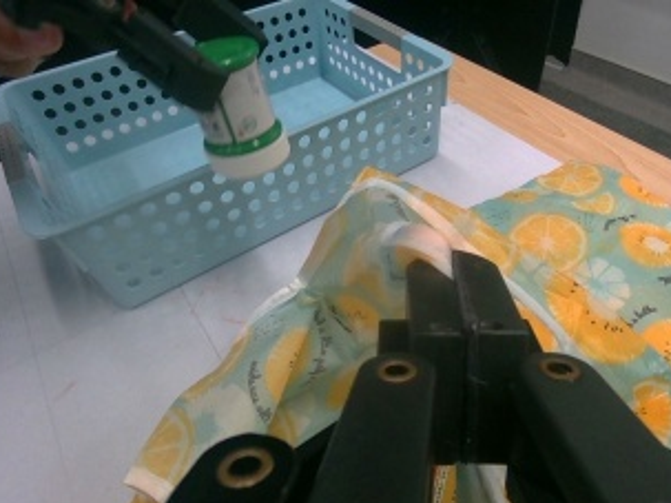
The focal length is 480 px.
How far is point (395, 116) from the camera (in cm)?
34.8
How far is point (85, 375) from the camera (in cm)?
28.6
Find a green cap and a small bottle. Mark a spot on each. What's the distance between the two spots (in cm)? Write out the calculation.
Green cap: at (231, 52), depth ≈ 21.1 cm
Small bottle: at (246, 147), depth ≈ 22.1 cm
Offset across the image ≈ 4.0 cm
Depth offset = 22.1 - 21.1 = 1.0 cm
Straight-line distance = √(offset across the image² + depth offset²) = √(4.0² + 1.0²) = 4.1 cm
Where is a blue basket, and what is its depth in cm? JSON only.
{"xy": [189, 213], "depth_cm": 29.5}
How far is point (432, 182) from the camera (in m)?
0.387
